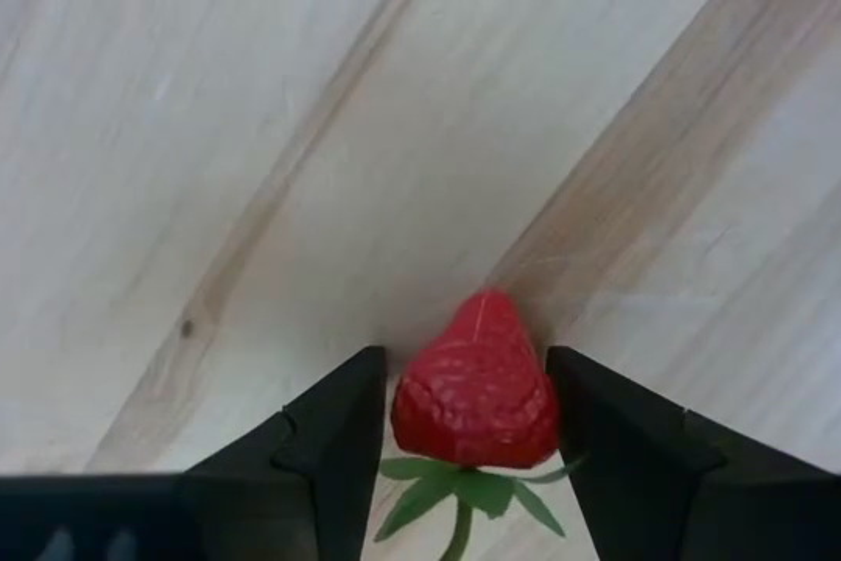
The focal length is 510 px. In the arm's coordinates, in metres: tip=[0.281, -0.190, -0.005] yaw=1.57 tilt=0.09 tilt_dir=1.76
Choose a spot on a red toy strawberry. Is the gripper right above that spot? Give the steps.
Red toy strawberry: pixel (477, 396)
Spot straight below the gripper: (469, 372)
Error right in the picture ≈ -0.002 m
Error up in the picture ≈ 0.007 m, after correcting for the viewing angle (in raw pixels, the point is below the landing spot)
Picture right, in the arm's axes = (cos(yaw), sin(yaw)) = (cos(1.57), sin(1.57)) = (0.001, 1.000)
Picture up, in the arm's axes = (-sin(yaw), cos(yaw)) = (-1.000, 0.001)
Move = error right × picture right + error up × picture up = -0.002 × (0.001, 1.000) + 0.007 × (-1.000, 0.001) = (-0.007, -0.002) m
Goal = tip + move = (0.281, -0.190) + (-0.007, -0.002) = (0.274, -0.192) m
Distance to move = √((-0.007)² + (-0.002)²) = 0.007 m
Lined up (within 0.02 m)? 0.007 < 0.02, so yes
